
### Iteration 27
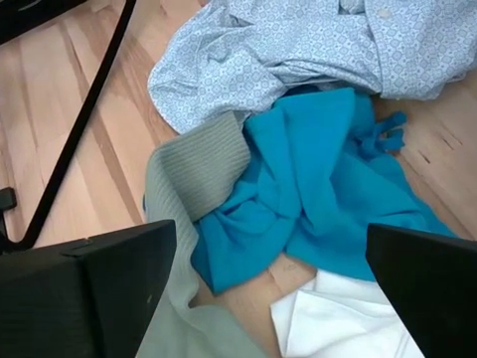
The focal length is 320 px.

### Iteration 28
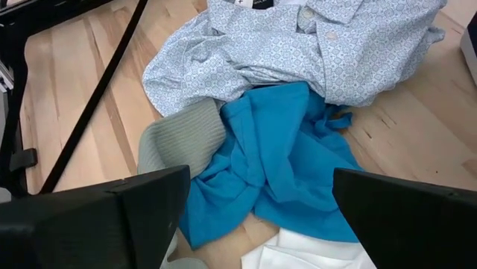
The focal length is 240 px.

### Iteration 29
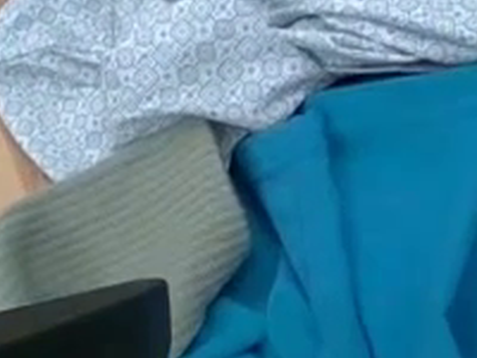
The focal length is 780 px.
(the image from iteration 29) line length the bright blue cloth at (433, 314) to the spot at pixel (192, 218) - 9.7 cm.
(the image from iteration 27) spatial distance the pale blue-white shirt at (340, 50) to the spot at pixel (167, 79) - 14.6 cm.
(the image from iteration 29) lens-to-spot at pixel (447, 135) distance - 23.8 cm.
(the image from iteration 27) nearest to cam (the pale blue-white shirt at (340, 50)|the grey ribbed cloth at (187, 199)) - The pale blue-white shirt.
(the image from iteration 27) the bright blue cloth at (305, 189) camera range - 26.0 cm.
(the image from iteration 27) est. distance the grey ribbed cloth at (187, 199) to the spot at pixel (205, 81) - 10.7 cm.
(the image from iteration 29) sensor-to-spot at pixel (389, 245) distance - 23.8 cm.
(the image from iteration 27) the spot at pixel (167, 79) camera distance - 27.8 cm.
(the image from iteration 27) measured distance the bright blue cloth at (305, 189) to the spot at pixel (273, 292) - 9.3 cm.
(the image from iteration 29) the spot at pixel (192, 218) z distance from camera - 27.7 cm.
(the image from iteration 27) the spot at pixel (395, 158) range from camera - 28.2 cm.
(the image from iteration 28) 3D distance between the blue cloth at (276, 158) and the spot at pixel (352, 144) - 11.4 cm.
